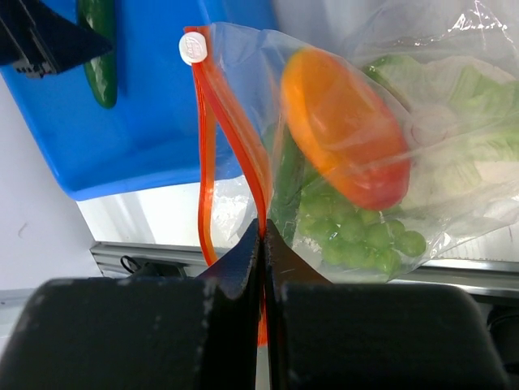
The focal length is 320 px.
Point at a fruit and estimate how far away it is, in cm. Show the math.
Position in the image: (345, 130)
Endpoints: (309, 160), (380, 98)
Size in the image = sqrt((380 - 309)**2 + (160 - 98)**2) = 94 px
Actual size ~ 6.0 cm
Distance = focal length * actual size / size in the image = 320 * 6.0 / 94 = 20.4 cm
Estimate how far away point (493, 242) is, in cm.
28.0
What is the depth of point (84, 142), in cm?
47.7
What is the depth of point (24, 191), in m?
0.75
